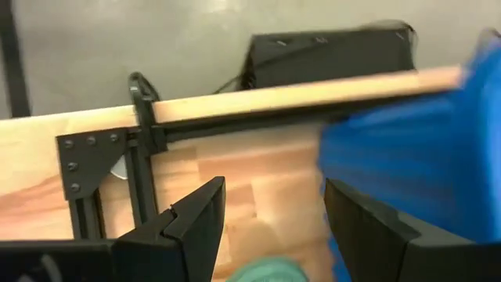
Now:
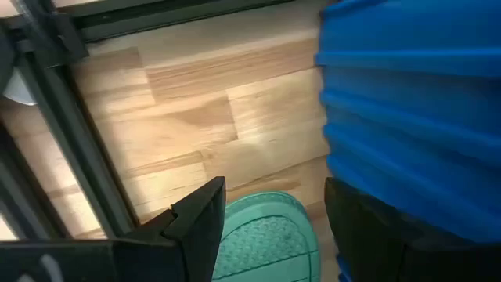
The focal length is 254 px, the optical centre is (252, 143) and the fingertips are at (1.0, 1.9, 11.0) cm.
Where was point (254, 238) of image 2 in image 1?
out of view
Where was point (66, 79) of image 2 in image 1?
[148, 164]
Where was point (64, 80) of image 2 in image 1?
[148, 164]
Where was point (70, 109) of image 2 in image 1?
[147, 183]
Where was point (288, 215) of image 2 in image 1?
[293, 276]
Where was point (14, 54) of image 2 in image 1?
[125, 147]
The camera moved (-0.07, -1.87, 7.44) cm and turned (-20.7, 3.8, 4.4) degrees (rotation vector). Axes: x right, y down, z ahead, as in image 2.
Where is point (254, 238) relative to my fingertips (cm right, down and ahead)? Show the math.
In image 1: out of view, so can't triangulate
Depth ≈ 16.4 cm
Right of the camera = (x − centre x) × depth / focal length = (254 − 252) × 16.4 / 254 = 0.1 cm
Down from the camera = (y − centre y) × depth / focal length = (238 − 143) × 16.4 / 254 = 6.1 cm
From the fingertips = (right, down, depth) − fingertips = (0.1, 6.1, 16.4) − (1.0, 1.9, 11.0) = (-0.9, 4.2, 5.4) cm
Would the fingertips close on that exact spot? no
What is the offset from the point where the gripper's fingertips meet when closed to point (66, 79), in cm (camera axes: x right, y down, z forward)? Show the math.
In image 1: (148, 164)
Lens distortion: small
Corrected for the turn = (148, 164) rotated by (20.7, -3.8, -4.4) degrees = (122, 79)
Shift in x = 122 − 66 = 56 px
Pixels from centre = 122 − 252 = -130 px
Depth = (focal length × move right − pixels from centre × move ahead) / shift = (254 × (-0.07) − (-130) × 7.44) / 56 = (-17.78 − (-967.2)) / 56 = 949.42 / 56 = 17.0 cm
Right of the camera ≈ -12.7 cm
Down from the camera ≈ -4.3 cm
From the fingertips = (right, down, depth) − fingertips = (-12.7, -4.3, 17.0) − (1.0, 1.9, 11.0) = (-13.7, -6.2, 6.0) cm
Would the fingertips close on that exact spot? no
